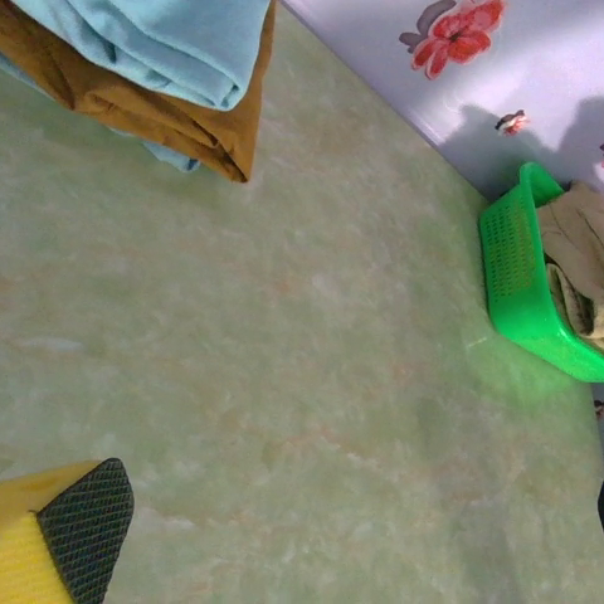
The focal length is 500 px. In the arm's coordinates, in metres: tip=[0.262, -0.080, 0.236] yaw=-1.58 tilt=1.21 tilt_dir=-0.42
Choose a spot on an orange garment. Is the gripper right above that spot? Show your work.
Orange garment: at (145, 121)
Going straight down, the gripper lands at: (23, 521)
Offset right in the picture: about -0.014 m (measured parallel to the ground, though from here the point appears right of the landing spot)
Offset up in the picture: about 0.233 m
Picture right, in the arm's axes = (cos(yaw), sin(yaw)) = (cos(-1.58), sin(-1.58)) = (-0.009, -1.000)
Picture up, in the arm's axes = (-sin(yaw), cos(yaw)) = (1.000, -0.009)
Move = offset right * picture right + offset up * picture up = -0.014 * (-0.009, -1.000) + 0.233 * (1.000, -0.009) = (0.233, 0.012) m
New position = tip + move = (0.262, -0.080) + (0.233, 0.012) = (0.495, -0.068) m
Distance to move = sqrt(0.233^2 + 0.012^2) = 0.233 m
Lined up (within 0.02 m)? 0.233 >= 0.02, so no
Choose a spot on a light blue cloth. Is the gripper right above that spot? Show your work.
Light blue cloth: at (171, 38)
Going straight down, the gripper lands at: (23, 521)
Offset right in the picture: about -0.027 m (measured parallel to the ground, though from here the point appears right of the landing spot)
Offset up in the picture: about 0.251 m
Picture right, in the arm's axes = (cos(yaw), sin(yaw)) = (cos(-1.58), sin(-1.58)) = (-0.009, -1.000)
Picture up, in the arm's axes = (-sin(yaw), cos(yaw)) = (1.000, -0.009)
Move = offset right * picture right + offset up * picture up = -0.027 * (-0.009, -1.000) + 0.251 * (1.000, -0.009) = (0.251, 0.025) m
New position = tip + move = (0.262, -0.080) + (0.251, 0.025) = (0.513, -0.055) m
Distance to move = sqrt(0.251^2 + 0.025^2) = 0.252 m
Lined up (within 0.02 m)? 0.252 >= 0.02, so no
